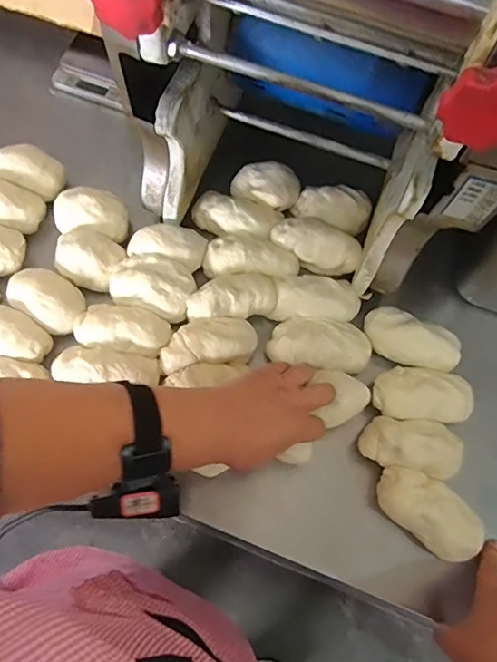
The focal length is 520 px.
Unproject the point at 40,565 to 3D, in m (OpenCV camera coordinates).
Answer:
(-0.247, 0.278, 0.586)

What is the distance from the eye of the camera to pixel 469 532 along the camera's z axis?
1.570 feet

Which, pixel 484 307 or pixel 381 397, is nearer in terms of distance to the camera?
pixel 381 397

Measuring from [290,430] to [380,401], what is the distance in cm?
12.9

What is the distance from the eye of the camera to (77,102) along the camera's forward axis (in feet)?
2.190

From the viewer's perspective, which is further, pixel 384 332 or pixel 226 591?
pixel 226 591

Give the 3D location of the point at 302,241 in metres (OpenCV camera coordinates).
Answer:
(0.057, -0.095, 0.569)

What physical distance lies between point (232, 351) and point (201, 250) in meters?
0.121

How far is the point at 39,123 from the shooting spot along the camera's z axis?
0.654 metres

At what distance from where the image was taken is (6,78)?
0.664m

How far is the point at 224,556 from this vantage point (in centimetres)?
121.1

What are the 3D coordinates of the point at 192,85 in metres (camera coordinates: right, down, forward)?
(-0.048, -0.209, 0.457)

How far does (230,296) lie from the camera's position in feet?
1.745

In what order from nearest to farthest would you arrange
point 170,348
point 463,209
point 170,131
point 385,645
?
1. point 463,209
2. point 170,131
3. point 170,348
4. point 385,645

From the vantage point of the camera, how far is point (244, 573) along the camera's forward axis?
1189 mm

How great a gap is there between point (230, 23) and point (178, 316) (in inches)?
10.81

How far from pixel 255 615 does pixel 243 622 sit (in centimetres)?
3.3

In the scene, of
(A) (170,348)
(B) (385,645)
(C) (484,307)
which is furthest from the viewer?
(B) (385,645)

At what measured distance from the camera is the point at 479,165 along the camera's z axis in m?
0.361

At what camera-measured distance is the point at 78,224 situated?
0.562 meters

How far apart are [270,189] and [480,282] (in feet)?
0.806

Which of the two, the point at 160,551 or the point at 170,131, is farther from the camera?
the point at 160,551

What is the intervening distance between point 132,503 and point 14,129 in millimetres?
506
